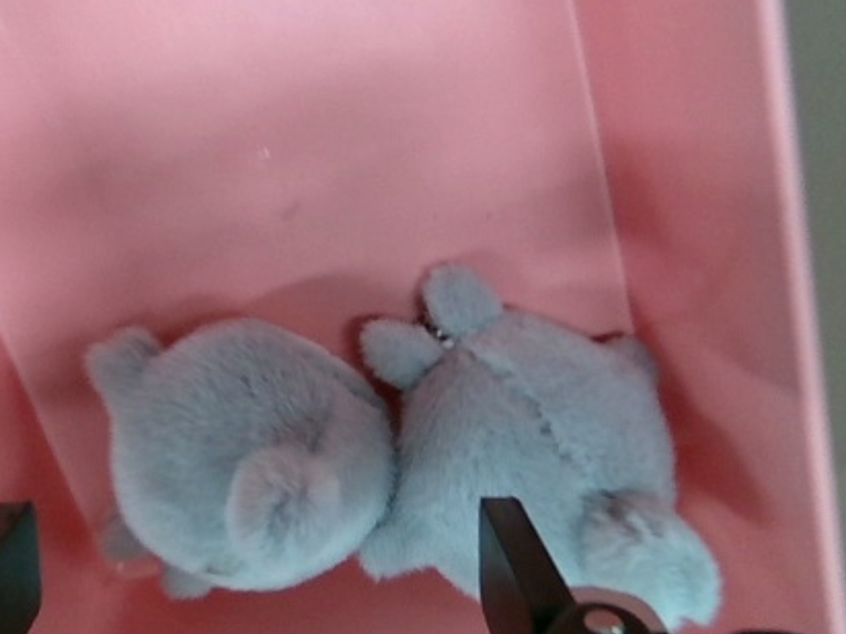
What lateral direction should the gripper take to retreat from the glossy pink bin at pixel (56, 40)?
Right.
To get the grey plush toy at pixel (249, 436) over to the glossy pink bin at pixel (56, 40), would it have to go right or left in the image?
Left.
Down or up: in the picture, where is the grey plush toy compared with the glossy pink bin at pixel (56, 40)?
Down.
If the gripper moves 8.7 cm straight forward, do its fingertips undershoot the position level with the grey plush toy?
No.
